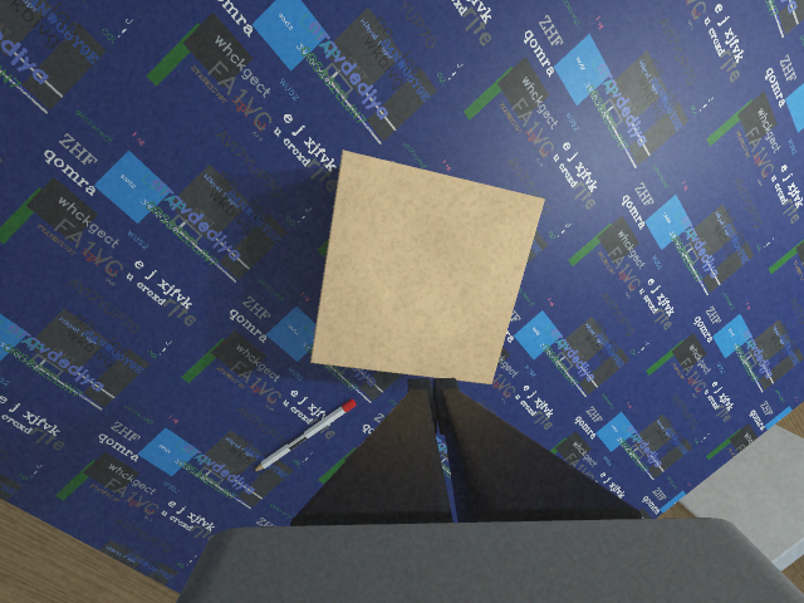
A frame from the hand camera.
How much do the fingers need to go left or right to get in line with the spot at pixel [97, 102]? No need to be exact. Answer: 229 millimetres left
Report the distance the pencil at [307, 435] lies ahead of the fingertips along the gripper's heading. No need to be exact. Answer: 158 millimetres
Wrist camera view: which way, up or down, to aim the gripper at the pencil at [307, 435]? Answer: down
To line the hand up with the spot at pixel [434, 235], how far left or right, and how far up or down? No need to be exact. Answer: 12 millimetres right, then 39 millimetres up
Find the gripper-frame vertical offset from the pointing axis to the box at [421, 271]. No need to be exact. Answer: 14 millimetres up
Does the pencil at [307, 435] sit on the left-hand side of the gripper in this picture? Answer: yes
